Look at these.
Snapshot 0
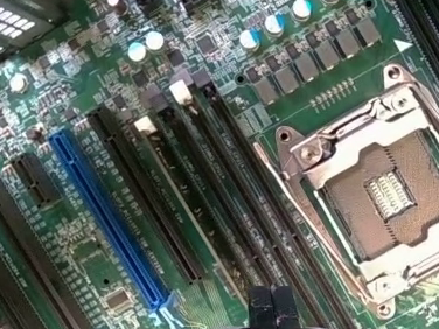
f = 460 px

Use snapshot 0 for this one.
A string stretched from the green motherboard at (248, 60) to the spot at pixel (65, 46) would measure 8.3 cm.
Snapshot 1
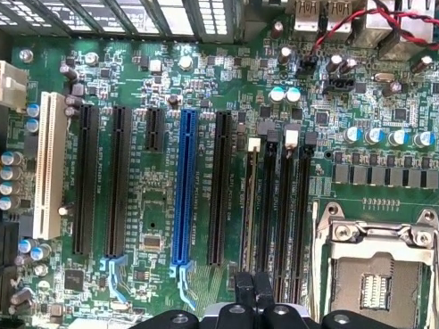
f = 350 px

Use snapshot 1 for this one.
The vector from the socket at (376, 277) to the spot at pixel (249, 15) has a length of 17.2 cm.
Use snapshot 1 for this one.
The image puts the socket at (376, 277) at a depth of 20.0 cm.
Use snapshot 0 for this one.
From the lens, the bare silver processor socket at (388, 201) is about 20.7 cm away.
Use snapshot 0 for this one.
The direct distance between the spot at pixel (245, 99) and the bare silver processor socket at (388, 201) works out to 8.0 cm.
